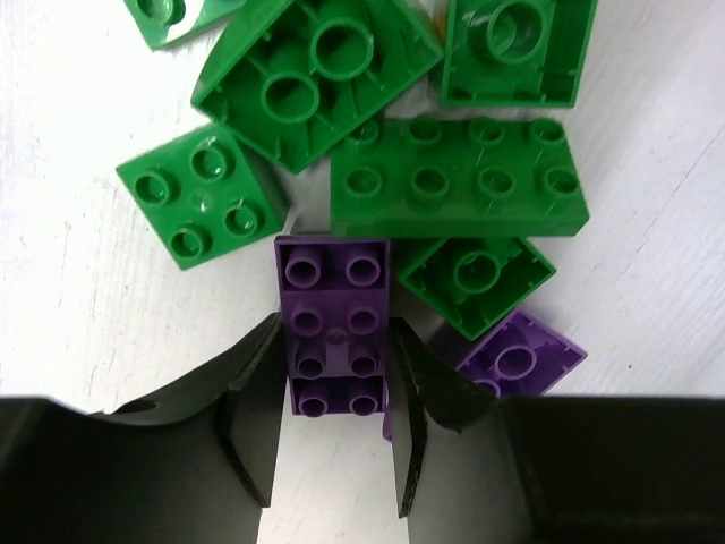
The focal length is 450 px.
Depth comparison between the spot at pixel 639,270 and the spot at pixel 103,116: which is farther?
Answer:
The spot at pixel 639,270 sits farther back.
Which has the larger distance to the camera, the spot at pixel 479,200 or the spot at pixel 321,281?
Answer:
The spot at pixel 321,281 is deeper.
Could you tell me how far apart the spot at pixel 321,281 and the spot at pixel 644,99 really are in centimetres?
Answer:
roughly 10.4 centimeters
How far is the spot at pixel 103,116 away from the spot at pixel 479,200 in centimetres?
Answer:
Best guess: 10.2 centimeters.
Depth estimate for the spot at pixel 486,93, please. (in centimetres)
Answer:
I'd say 10.1 centimeters.
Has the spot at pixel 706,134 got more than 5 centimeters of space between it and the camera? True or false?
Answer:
True.
